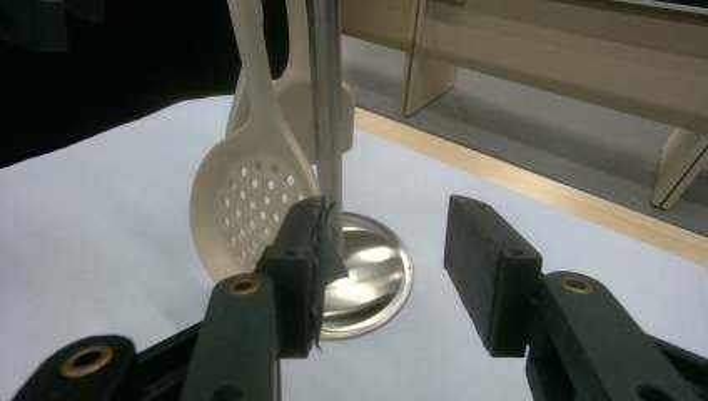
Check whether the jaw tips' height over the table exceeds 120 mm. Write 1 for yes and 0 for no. 1
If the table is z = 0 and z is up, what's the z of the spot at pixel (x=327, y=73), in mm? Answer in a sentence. Relative to the table, the height of the spot at pixel (x=327, y=73) is 183 mm.
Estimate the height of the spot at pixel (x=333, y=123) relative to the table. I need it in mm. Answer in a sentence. The spot at pixel (x=333, y=123) is 150 mm above the table.
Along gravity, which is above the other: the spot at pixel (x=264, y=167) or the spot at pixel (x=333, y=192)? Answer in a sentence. Of the spot at pixel (x=264, y=167) and the spot at pixel (x=333, y=192), the spot at pixel (x=264, y=167) is higher.
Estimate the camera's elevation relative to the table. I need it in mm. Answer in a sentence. The camera is 268 mm above the table.
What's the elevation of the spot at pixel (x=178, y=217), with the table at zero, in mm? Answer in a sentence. Measured up from the table, the spot at pixel (x=178, y=217) is at 0 mm.
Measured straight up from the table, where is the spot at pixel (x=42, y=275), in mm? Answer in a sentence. Relative to the table, the height of the spot at pixel (x=42, y=275) is 0 mm.
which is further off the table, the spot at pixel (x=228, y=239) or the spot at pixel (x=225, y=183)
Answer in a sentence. Of the spot at pixel (x=228, y=239) and the spot at pixel (x=225, y=183), the spot at pixel (x=225, y=183) is higher.
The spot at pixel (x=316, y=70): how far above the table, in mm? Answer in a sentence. Relative to the table, the height of the spot at pixel (x=316, y=70) is 184 mm.
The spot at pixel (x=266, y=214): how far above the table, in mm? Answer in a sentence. The spot at pixel (x=266, y=214) is 119 mm above the table.
